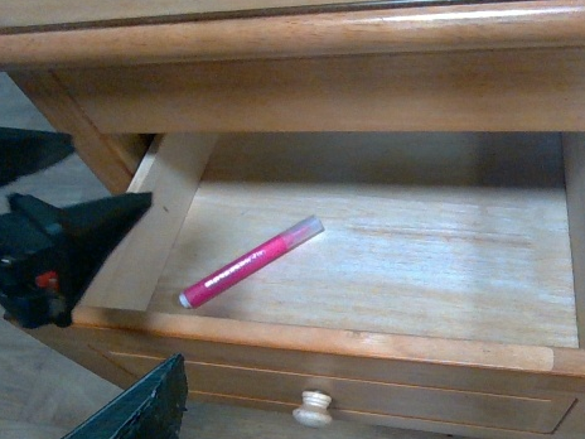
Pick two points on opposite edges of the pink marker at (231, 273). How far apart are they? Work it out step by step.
Real span ≈ 13.2 cm
Edges: (180, 305), (320, 221)
Span in the image = √((320 − 180)² + (305 − 221)²) = 163 px
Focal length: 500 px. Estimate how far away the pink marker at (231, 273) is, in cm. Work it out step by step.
Depth = focal length × real span ÷ span in the image = 500 × 13.2 ÷ 163 = 40.5 cm
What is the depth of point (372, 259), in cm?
40.2
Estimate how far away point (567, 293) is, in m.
0.358
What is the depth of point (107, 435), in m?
0.074
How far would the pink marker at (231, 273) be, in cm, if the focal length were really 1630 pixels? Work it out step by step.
Depth = focal length × real span ÷ span in the image = 1630 × 13.2 ÷ 163 = 132.0 cm
